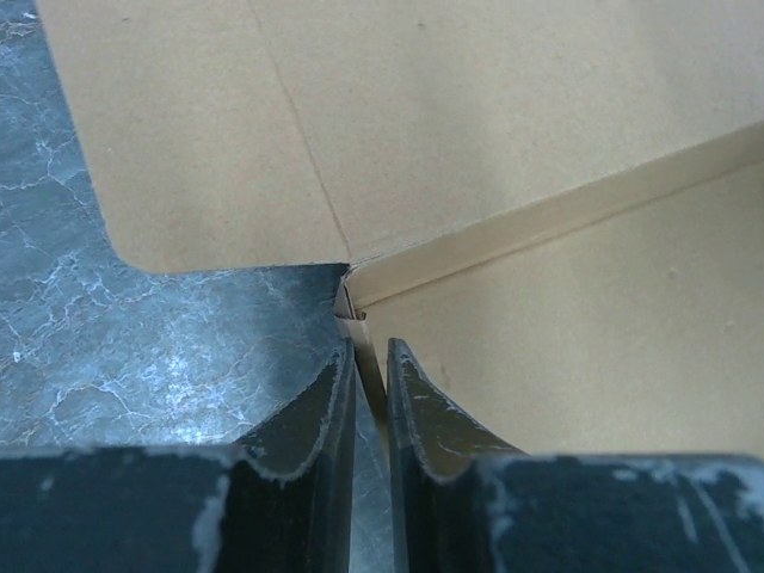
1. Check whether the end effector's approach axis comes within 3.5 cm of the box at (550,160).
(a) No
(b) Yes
a
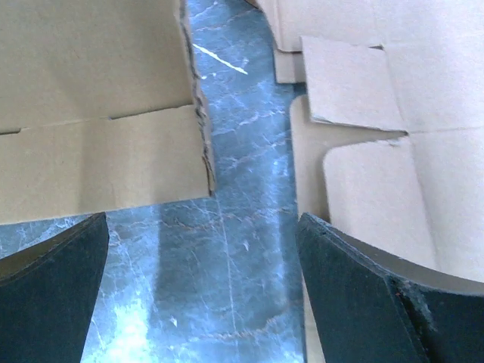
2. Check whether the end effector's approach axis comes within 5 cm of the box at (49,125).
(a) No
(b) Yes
a
